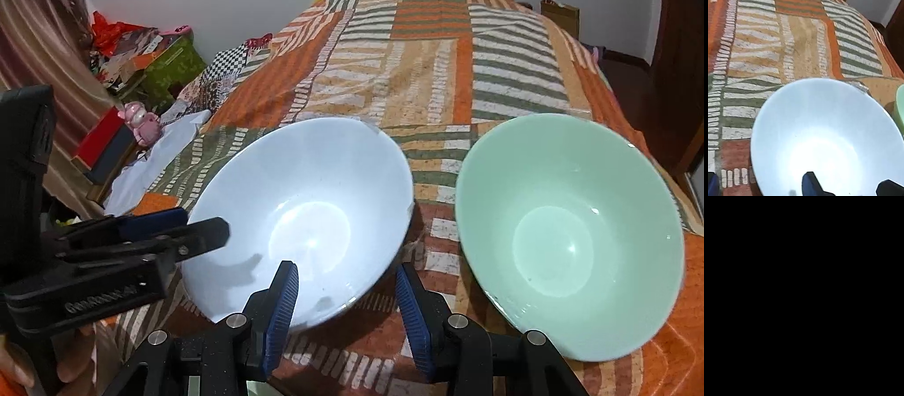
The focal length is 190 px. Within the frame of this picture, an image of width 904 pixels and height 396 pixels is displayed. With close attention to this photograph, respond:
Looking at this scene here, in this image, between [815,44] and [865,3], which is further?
[865,3]

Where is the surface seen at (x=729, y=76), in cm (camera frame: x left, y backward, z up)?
(9.7, -22.8, 3.0)

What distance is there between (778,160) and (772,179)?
0.084ft

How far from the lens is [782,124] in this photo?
15.2cm

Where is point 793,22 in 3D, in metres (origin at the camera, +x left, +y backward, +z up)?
(0.017, -0.342, 0.145)

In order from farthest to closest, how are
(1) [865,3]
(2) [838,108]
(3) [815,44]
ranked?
(1) [865,3], (3) [815,44], (2) [838,108]

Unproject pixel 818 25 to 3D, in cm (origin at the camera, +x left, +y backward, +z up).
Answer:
(-3.0, -35.8, 14.5)

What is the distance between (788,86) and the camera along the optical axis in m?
0.158

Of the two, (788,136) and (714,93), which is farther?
(714,93)

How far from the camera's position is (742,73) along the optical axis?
239 mm

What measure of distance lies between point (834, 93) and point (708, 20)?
0.239 meters

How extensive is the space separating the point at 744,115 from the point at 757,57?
0.362ft

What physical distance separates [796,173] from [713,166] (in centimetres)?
7.5

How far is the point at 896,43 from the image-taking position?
1985mm

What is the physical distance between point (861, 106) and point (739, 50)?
18.5 cm

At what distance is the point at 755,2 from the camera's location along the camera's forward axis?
339mm

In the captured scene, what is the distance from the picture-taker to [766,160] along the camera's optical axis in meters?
0.119

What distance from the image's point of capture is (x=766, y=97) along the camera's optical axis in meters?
0.212

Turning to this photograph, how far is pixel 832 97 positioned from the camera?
7.23 inches

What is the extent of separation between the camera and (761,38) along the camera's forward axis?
0.943 feet

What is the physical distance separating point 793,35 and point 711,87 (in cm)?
17.5

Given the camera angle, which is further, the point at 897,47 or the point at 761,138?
the point at 897,47

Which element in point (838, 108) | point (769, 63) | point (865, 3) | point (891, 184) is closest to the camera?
point (891, 184)
